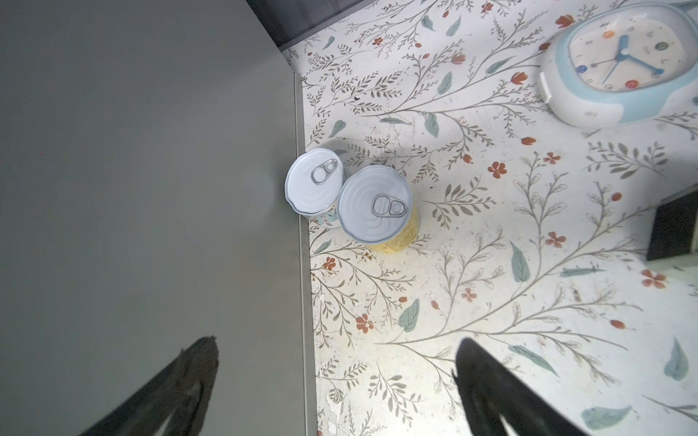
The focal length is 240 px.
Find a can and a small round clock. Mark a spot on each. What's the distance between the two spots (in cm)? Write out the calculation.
Can: at (376, 211), depth ≈ 23.4 cm
Small round clock: at (619, 67), depth ≈ 21.2 cm
Offset in the image plane ≈ 23.8 cm
Depth offset = 23.4 - 21.2 = 2.2 cm
Straight-line distance = √(offset in the image plane² + depth offset²) = √(23.8² + 2.2²) = 23.9 cm
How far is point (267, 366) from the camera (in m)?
0.217
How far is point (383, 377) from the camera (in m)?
0.246
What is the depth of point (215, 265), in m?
0.189
